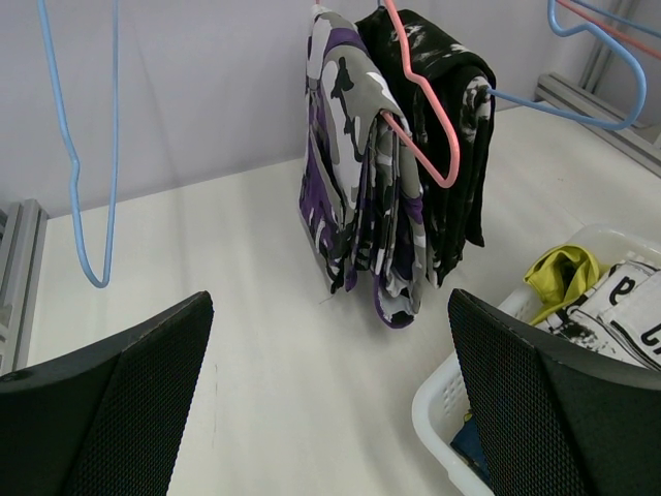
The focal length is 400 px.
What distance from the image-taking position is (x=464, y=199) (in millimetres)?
395

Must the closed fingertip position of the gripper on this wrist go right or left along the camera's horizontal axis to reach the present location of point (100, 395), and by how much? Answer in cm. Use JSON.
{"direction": "left", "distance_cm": 4.4}

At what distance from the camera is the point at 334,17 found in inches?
17.33

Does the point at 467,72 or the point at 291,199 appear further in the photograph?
the point at 291,199

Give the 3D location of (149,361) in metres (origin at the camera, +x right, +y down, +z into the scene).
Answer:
(-0.046, 0.027, 0.099)

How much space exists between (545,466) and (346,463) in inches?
14.92

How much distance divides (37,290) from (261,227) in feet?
1.13

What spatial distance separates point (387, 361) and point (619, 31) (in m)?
0.81

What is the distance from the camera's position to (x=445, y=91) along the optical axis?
1.121ft

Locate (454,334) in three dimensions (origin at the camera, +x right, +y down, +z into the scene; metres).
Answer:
(0.043, 0.030, 0.143)

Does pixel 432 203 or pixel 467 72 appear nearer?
pixel 467 72

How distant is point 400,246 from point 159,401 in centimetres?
31.5

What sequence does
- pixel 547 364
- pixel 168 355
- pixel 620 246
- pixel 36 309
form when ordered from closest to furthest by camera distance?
pixel 547 364 → pixel 168 355 → pixel 620 246 → pixel 36 309

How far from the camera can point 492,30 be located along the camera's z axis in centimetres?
73.6

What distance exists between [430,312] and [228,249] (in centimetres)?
31.6

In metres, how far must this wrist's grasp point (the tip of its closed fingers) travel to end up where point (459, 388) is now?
0.28

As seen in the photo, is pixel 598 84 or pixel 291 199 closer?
pixel 291 199

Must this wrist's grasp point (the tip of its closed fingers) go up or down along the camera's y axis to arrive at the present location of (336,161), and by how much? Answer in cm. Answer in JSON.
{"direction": "up", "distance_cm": 10.6}

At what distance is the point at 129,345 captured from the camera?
0.308 ft

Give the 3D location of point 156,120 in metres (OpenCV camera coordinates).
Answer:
(-0.288, -0.212, 0.649)

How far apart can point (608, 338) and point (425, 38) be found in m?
0.32

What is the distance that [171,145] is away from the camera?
68.7cm

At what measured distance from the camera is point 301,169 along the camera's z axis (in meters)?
0.75

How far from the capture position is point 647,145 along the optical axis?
0.68 meters

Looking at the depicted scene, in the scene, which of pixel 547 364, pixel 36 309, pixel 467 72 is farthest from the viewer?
pixel 36 309

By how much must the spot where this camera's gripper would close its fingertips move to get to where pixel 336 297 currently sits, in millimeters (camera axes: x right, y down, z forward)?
(5, 45, 406)

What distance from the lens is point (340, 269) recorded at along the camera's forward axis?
0.49m
